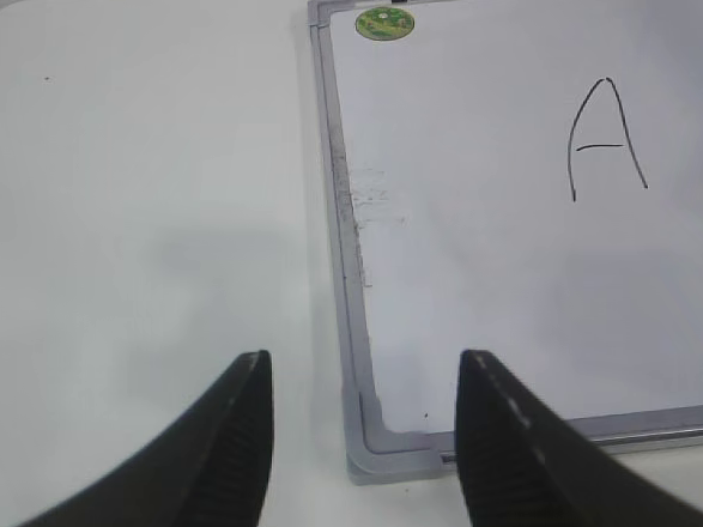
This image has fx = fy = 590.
Prompt: Which one is more in the foreground, the point at column 375, row 288 or the point at column 686, row 454?
Response: The point at column 686, row 454.

Prompt: Please report the distance between the lens and the blackboard at column 473, row 270.
Response: Estimated at 0.37 metres.

Prompt: How far off is the point at column 438, row 20 from the blackboard at column 473, row 270?
Response: The distance is about 0.28 metres.

Prompt: What is the depth value of the point at column 466, row 490?
Response: I'd estimate 0.11 metres.

